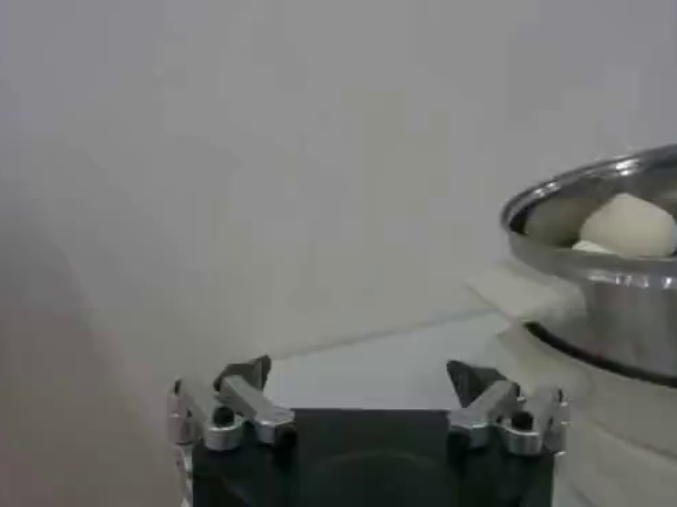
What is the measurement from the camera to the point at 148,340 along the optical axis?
0.73 m

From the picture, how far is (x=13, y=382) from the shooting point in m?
0.77

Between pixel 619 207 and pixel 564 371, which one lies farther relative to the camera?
pixel 619 207

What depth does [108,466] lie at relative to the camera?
0.82 meters

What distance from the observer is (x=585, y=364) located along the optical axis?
27.4 centimetres

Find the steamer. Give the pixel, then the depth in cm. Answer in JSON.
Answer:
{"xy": [651, 261], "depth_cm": 22.0}

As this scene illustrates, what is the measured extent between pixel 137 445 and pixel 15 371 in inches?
9.39

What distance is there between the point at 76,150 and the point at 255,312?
34.1cm

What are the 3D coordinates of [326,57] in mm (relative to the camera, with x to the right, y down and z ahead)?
(-16, -250, 576)

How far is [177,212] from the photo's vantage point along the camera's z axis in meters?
0.65

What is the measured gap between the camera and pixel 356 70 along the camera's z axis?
0.58 m

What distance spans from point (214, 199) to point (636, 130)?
1.870 feet

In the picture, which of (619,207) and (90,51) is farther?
(90,51)

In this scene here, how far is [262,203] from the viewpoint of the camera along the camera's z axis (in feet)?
2.12

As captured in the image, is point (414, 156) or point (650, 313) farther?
point (414, 156)

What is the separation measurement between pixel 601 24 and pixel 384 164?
0.31 meters

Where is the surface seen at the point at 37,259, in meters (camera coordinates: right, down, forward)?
(-0.457, 0.009, 0.685)

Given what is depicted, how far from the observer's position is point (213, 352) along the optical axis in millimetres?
731
